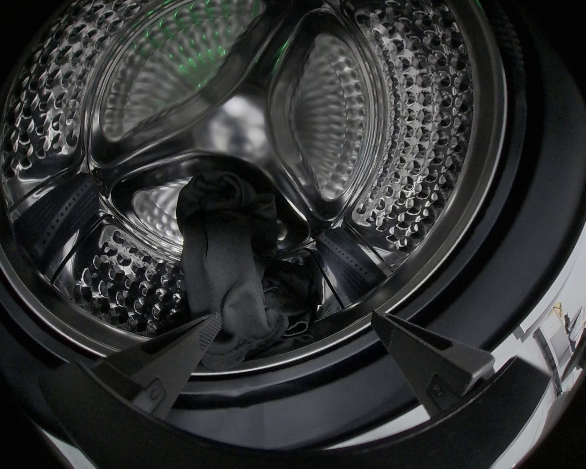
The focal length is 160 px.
Please determine how far apart the surface at (147, 278) and the dark grey garment near (224, 270) are. Round it.
0.18 metres
Order the surface at (351, 204) and the dark grey garment near (224, 270) by distance to the camera: which is closest?
the dark grey garment near (224, 270)
Camera distance of the surface at (366, 339)? Round it.
0.11 metres
Is the surface at (328, 347) out past 0.3 metres from the camera?
no
